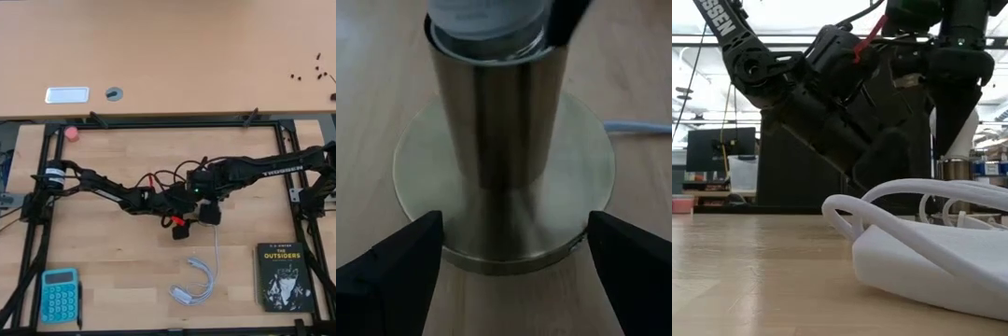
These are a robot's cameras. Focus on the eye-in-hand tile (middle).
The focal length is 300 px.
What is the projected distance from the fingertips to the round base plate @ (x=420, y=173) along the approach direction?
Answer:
42 mm forward.
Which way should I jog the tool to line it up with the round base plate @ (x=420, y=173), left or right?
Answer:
Left.
